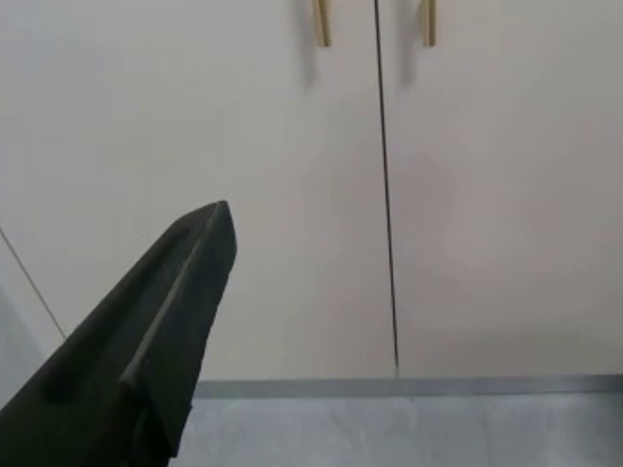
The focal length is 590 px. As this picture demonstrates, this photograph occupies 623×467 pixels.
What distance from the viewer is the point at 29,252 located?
670 millimetres

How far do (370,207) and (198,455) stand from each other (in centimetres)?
46.7

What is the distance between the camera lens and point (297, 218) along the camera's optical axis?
603 millimetres

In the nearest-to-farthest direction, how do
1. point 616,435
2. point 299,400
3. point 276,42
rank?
1. point 276,42
2. point 616,435
3. point 299,400

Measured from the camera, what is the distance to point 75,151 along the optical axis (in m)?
0.58

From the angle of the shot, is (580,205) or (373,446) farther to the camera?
(373,446)

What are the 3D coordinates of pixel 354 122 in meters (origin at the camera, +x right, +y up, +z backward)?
(0.039, 0.098, -0.526)

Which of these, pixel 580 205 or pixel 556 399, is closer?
pixel 580 205

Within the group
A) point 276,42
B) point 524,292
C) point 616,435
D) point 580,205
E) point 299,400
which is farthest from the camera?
point 299,400

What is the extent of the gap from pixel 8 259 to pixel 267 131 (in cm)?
33.2

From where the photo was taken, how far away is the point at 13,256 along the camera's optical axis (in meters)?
0.68

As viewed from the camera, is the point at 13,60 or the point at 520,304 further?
the point at 520,304

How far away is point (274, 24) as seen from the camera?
0.48 metres

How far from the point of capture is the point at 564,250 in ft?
1.93

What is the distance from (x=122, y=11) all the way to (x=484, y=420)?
66.8 cm

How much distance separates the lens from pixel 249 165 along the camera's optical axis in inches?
22.36

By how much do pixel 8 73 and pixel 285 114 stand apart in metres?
0.23

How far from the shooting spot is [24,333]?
74.9 centimetres

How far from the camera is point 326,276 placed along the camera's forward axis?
2.132 ft

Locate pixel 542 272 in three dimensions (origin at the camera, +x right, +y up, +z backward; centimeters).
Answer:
(25.2, -4.2, -61.3)

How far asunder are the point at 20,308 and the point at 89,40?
1.179 feet

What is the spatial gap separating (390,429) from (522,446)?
0.19 m

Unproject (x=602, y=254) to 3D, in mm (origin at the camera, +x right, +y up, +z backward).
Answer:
(308, -22, -585)
